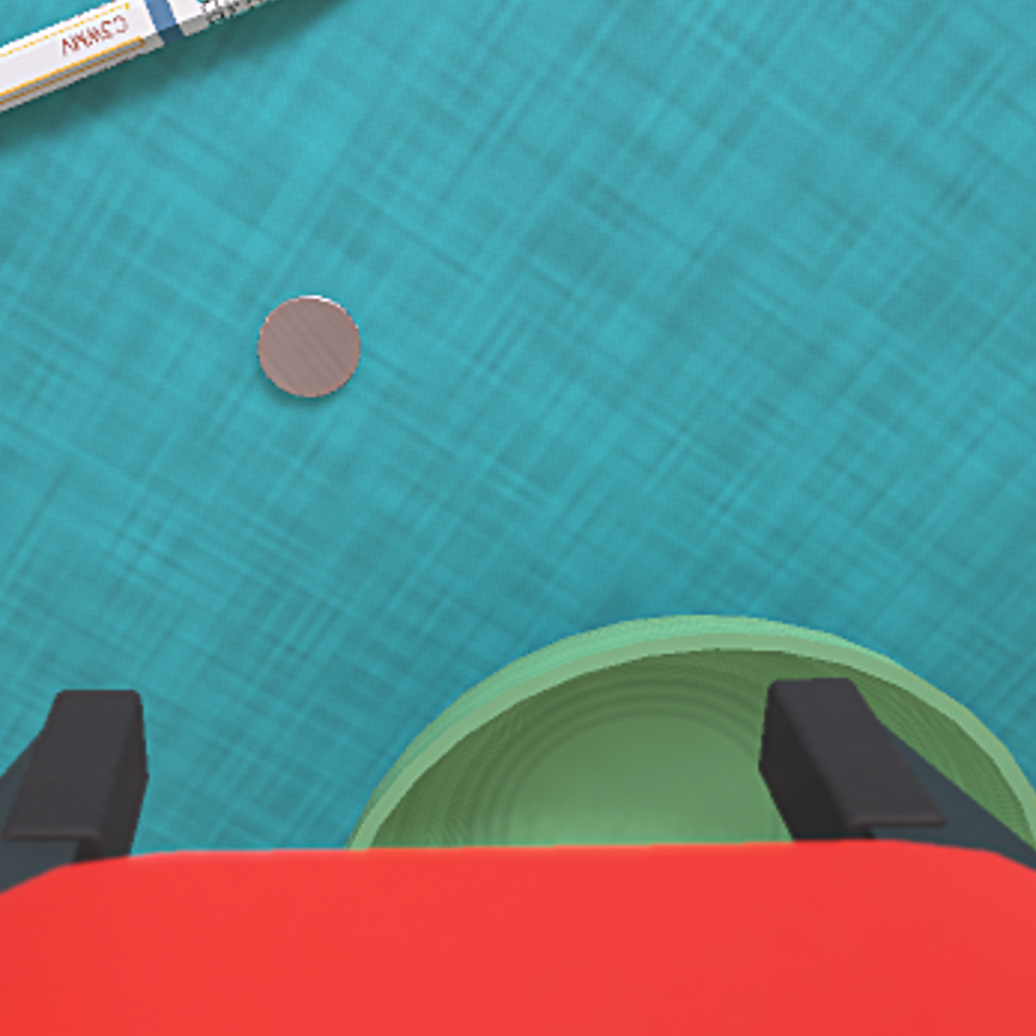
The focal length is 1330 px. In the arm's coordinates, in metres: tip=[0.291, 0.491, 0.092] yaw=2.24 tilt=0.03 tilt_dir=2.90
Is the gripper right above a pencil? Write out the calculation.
Pencil: at (82, 46)
Spot straight below the gripper: (397, 418)
Error right in the picture ≈ -0.052 m
Error up in the picture ≈ 0.068 m
Picture right, in the arm's axes = (cos(yaw), sin(yaw)) = (cos(2.24), sin(2.24)) = (-0.620, 0.784)
Picture up, in the arm's axes = (-sin(yaw), cos(yaw)) = (-0.784, -0.620)
Move = error right * picture right + error up * picture up = -0.052 * (-0.620, 0.784) + 0.068 * (-0.784, -0.620) = (-0.021, -0.083) m
Target = tip + move = (0.291, 0.491) + (-0.021, -0.083) = (0.270, 0.408) m
Distance to move = sqrt((-0.021)^2 + (-0.083)^2) = 0.086 m
Lined up (within 0.02 m)? 0.086 >= 0.02, so no
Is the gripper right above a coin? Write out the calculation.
Coin: at (309, 344)
Spot straight below the gripper: (397, 418)
Error right in the picture ≈ -0.016 m
Error up in the picture ≈ 0.015 m
Picture right, in the arm's axes = (cos(yaw), sin(yaw)) = (cos(2.24), sin(2.24)) = (-0.620, 0.784)
Picture up, in the arm's axes = (-sin(yaw), cos(yaw)) = (-0.784, -0.620)
Move = error right * picture right + error up * picture up = -0.016 * (-0.620, 0.784) + 0.015 * (-0.784, -0.620) = (-0.002, -0.022) m
Target = tip + move = (0.291, 0.491) + (-0.002, -0.022) = (0.289, 0.469) m
Distance to move = sqrt((-0.002)^2 + (-0.022)^2) = 0.022 m
Lined up (within 0.02 m)? 0.022 >= 0.02, so no
